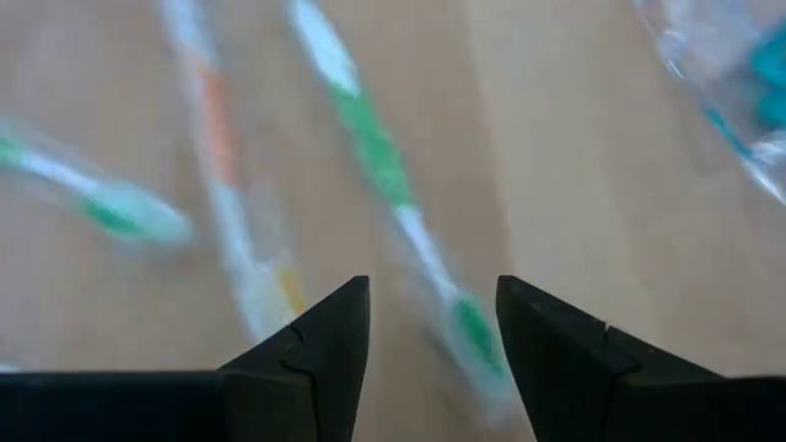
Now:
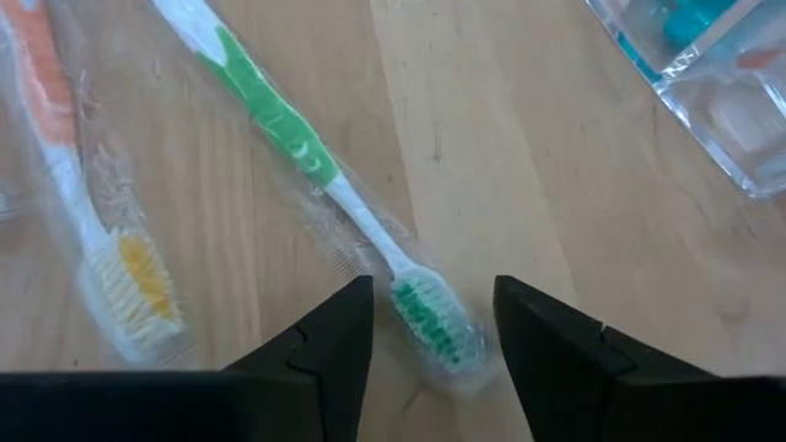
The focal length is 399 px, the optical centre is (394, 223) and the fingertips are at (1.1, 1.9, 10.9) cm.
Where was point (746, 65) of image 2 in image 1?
out of view
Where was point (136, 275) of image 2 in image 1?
[289, 300]
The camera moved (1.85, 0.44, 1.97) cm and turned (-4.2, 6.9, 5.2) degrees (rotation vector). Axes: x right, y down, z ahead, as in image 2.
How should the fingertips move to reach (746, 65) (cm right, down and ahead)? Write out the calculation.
In image 1: out of view, so can't triangulate
Depth by eye ≈ 16.5 cm
Right of the camera ≈ 14.7 cm
Down from the camera ≈ -6.6 cm
From the fingertips = (right, down, depth) − fingertips = (14.7, -6.6, 16.5) − (1.1, 1.9, 10.9) = (13.6, -8.5, 5.6) cm
Between the fingers? no
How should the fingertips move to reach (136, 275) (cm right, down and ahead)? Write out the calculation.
In image 1: (289, 300)
Lens distortion: small
Without the rotation = (289, 300) rotated by (4.2, -6.9, -5.2) degrees = (244, 284)
Shift in x = 244 − 136 = 108 px
Pixels from centre = 244 − 394 = -150 px
Depth = (focal length × move right − pixels from centre × move ahead) / shift = (399 × 1.85 − (-150) × 1.97) / 108 = (738.15 − (-295.5)) / 108 = 1033.65 / 108 = 9.6 cm
Right of the camera = (x − centre x) × depth / focal length = (136 − 394) × 9.6 / 399 = -6.2 cm
Down from the camera = (y − centre y) × depth / focal length = (275 − 223) × 9.6 / 399 = 1.3 cm
From the fingertips = (right, down, depth) − fingertips = (-6.2, 1.3, 9.6) − (1.1, 1.9, 10.9) = (-7.3, -0.6, -1.3) cm
Between the fingers? no
